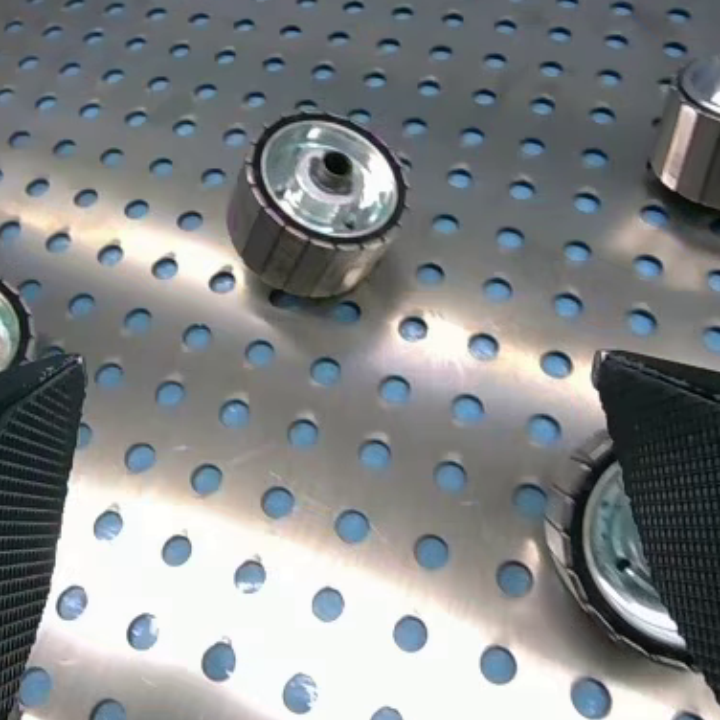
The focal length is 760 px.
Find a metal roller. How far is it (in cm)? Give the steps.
Position in the image: (316, 203)
Edge pixels: (287, 289), (348, 120)
Apparent size = √((348 - 287)² + (289 - 120)²) = 180 px
Physical size ≈ 4.3 cm
Depth = focal length × physical size / apparent size = 760 × 4.3 / 180 = 18.2 cm
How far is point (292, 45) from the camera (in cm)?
24.4
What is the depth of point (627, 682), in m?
0.14
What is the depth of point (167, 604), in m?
0.15
